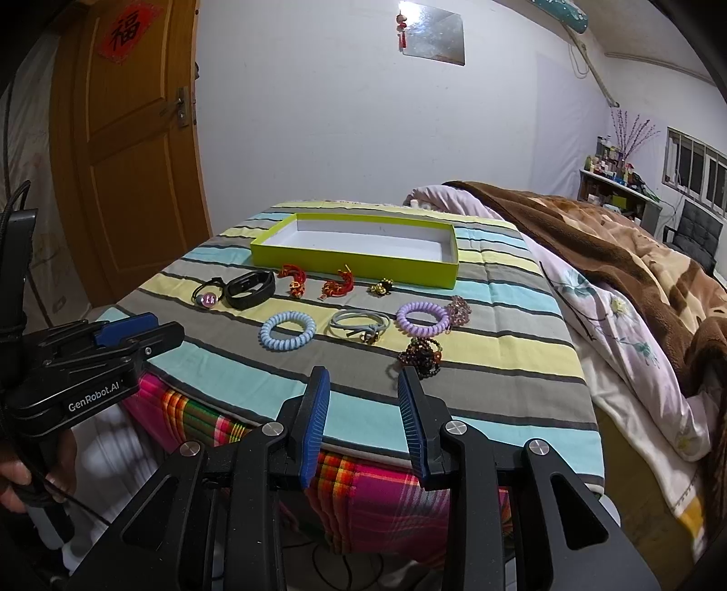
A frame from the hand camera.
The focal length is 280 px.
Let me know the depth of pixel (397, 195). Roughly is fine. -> That's 151 centimeters.
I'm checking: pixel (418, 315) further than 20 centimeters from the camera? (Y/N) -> Y
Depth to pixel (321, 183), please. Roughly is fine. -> 140 centimeters, roughly.
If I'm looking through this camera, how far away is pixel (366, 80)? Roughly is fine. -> Roughly 110 centimeters.
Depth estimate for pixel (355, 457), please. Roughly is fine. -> Somewhere near 16 centimeters.
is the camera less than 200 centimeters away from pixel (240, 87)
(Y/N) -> Y
